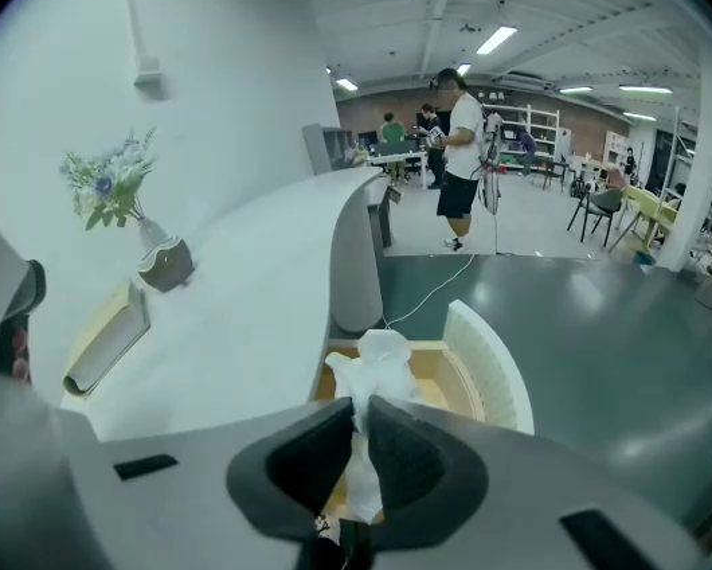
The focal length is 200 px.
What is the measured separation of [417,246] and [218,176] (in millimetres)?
1788

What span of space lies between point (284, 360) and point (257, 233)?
1.084 feet

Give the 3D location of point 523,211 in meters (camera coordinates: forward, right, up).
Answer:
(2.328, 2.364, 1.086)

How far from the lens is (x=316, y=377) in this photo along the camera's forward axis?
0.421ft

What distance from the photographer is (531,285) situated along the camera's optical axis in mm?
1085

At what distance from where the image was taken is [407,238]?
217.6 centimetres

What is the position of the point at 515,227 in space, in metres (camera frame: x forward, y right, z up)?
(2.024, 1.894, 0.716)

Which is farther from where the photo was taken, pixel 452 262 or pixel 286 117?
pixel 452 262

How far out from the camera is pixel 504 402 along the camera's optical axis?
14.4 cm

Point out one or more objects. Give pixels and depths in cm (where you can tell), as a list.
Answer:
- crumpled white paper (379, 360)
- open drawer (448, 391): 26.7 cm

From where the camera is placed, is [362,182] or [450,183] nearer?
[362,182]

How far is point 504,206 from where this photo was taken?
2515mm

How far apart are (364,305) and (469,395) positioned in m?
0.762

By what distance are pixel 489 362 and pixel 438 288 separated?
1.100 m

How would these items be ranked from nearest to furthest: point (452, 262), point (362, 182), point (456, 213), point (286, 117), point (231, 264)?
point (231, 264)
point (362, 182)
point (286, 117)
point (452, 262)
point (456, 213)

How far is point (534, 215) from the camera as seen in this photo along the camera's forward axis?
2.209 m

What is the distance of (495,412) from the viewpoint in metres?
0.154

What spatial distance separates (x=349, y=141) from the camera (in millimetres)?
1739
